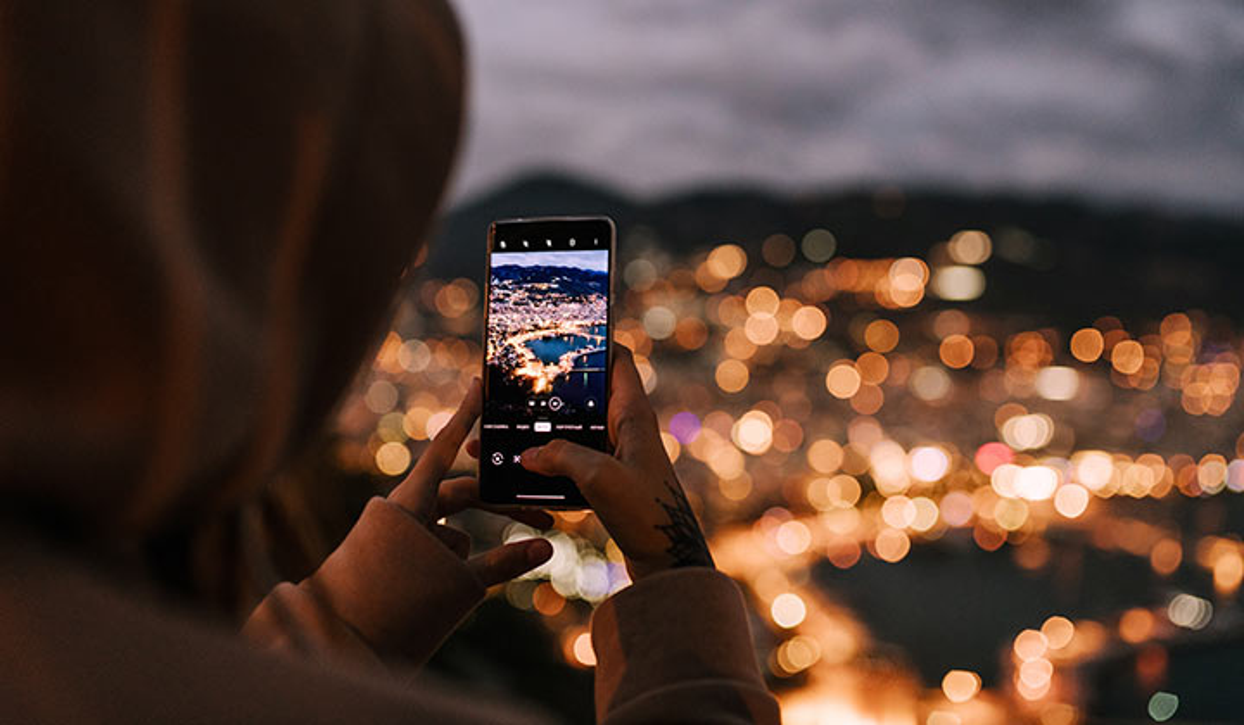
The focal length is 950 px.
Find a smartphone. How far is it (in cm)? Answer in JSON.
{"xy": [545, 351], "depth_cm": 52.7}
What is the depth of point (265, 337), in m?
0.256
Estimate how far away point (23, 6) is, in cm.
23.2
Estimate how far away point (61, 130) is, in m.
0.228
